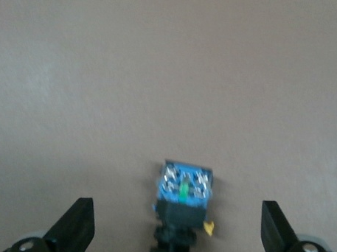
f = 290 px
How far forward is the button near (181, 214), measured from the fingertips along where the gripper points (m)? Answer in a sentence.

The button near (181, 214) is 0.011 m ahead.

